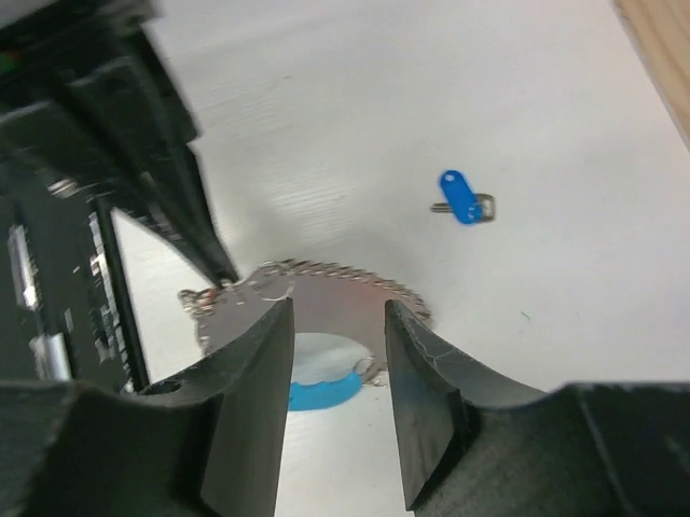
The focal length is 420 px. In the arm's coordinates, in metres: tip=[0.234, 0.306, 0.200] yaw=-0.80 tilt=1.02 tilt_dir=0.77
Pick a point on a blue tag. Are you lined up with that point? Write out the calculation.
Blue tag: pixel (460, 198)
Going straight down, the gripper lands at: (344, 310)
Error right in the picture ≈ 0.096 m
Error up in the picture ≈ 0.091 m
Picture right, in the arm's axes = (cos(yaw), sin(yaw)) = (cos(-0.80), sin(-0.80)) = (0.697, -0.717)
Picture up, in the arm's axes = (-sin(yaw), cos(yaw)) = (0.717, 0.697)
Move = error right × picture right + error up × picture up = 0.096 × (0.697, -0.717) + 0.091 × (0.717, 0.697) = (0.132, -0.005) m
New position = tip + move = (0.234, 0.306) + (0.132, -0.005) = (0.366, 0.301) m
Length of the move = √(0.132² + (-0.005)²) = 0.132 m
Lined up (within 0.02 m)? 0.132 ≥ 0.02, so no
